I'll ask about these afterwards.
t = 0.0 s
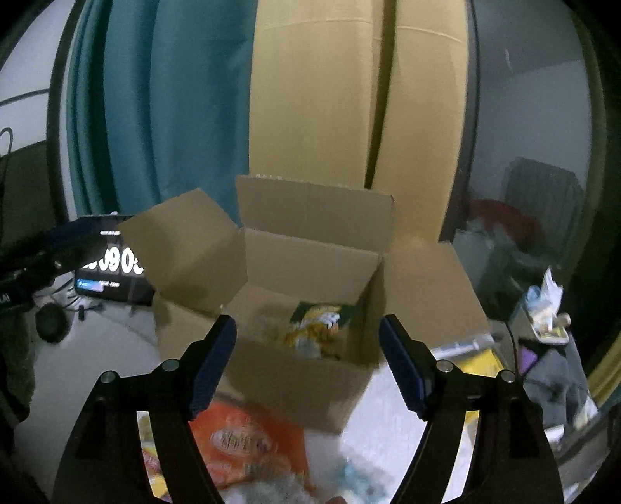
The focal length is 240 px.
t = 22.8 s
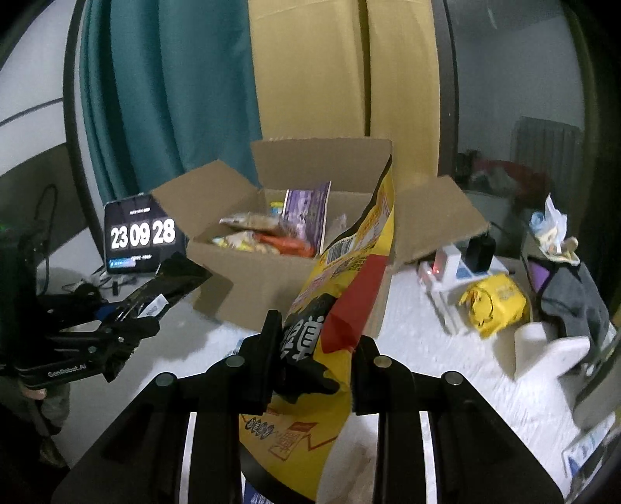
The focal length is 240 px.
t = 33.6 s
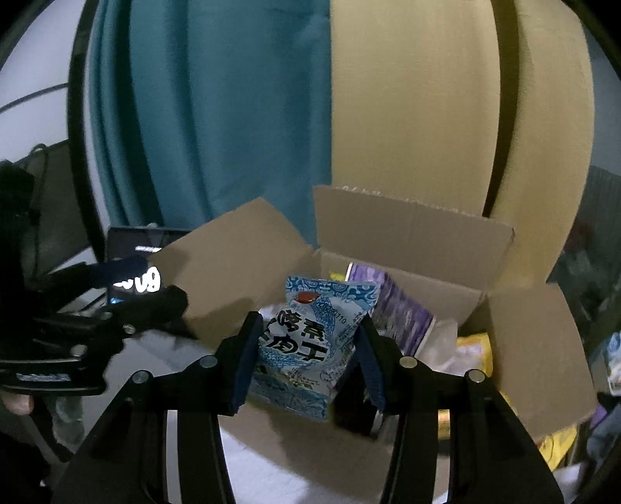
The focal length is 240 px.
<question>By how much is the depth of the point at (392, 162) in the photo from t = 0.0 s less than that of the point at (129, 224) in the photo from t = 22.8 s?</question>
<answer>0.133 m</answer>
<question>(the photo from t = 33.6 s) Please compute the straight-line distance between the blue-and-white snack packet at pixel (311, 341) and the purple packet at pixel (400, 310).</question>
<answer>around 0.159 m</answer>
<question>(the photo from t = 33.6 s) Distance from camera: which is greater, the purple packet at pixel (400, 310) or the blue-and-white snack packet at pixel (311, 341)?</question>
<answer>the purple packet</answer>
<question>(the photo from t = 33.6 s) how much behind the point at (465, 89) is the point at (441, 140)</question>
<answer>around 0.047 m</answer>
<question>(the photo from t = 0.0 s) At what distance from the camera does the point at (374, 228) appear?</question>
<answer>around 0.369 m</answer>
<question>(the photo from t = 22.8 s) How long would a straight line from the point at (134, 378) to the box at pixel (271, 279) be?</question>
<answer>around 0.262 m</answer>
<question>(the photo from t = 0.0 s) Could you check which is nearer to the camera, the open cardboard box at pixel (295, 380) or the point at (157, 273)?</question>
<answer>the open cardboard box at pixel (295, 380)</answer>
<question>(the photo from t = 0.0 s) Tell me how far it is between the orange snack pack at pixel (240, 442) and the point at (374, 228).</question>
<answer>around 0.348 m</answer>
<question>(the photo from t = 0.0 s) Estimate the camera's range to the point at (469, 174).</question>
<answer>around 0.329 m</answer>
